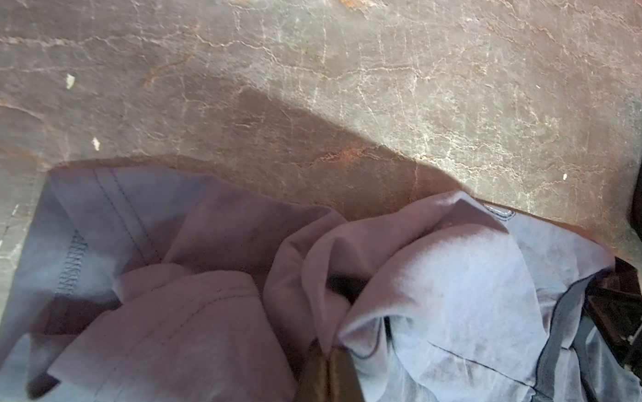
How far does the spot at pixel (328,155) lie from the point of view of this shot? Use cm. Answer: 20.7
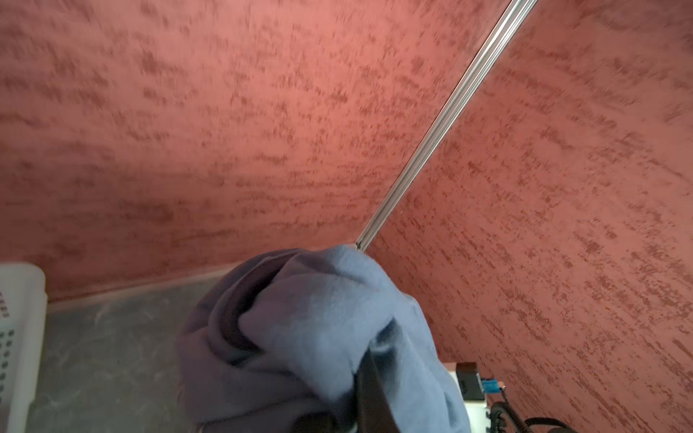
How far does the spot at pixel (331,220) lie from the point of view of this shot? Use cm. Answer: 75.1
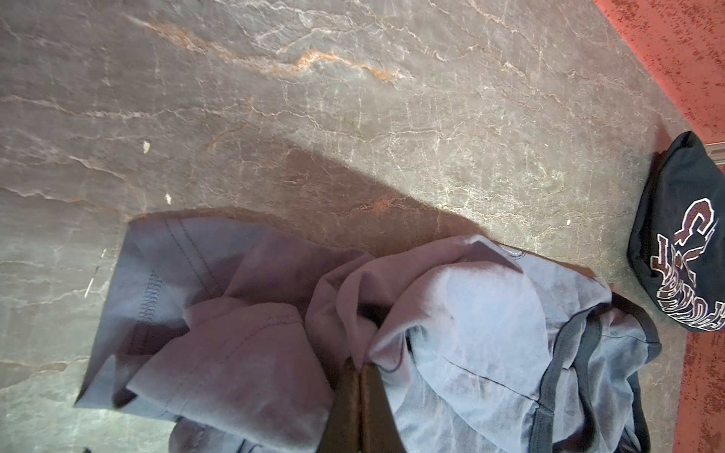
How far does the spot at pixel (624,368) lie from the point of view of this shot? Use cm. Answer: 30.0
